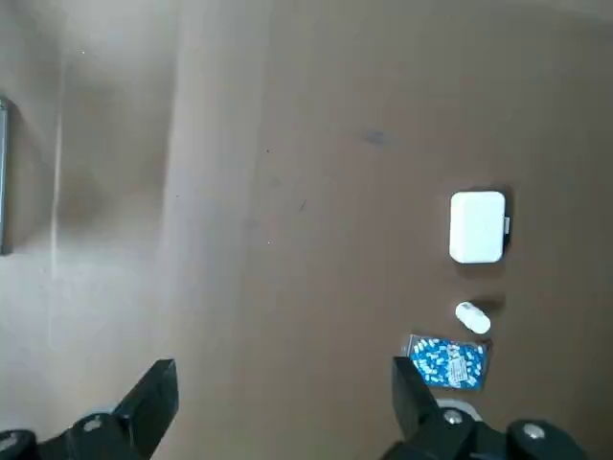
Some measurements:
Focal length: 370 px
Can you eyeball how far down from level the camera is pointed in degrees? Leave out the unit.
81
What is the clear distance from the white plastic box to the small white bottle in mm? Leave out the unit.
72
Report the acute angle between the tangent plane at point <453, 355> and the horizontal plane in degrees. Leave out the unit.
5
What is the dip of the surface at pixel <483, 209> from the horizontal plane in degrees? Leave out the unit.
4
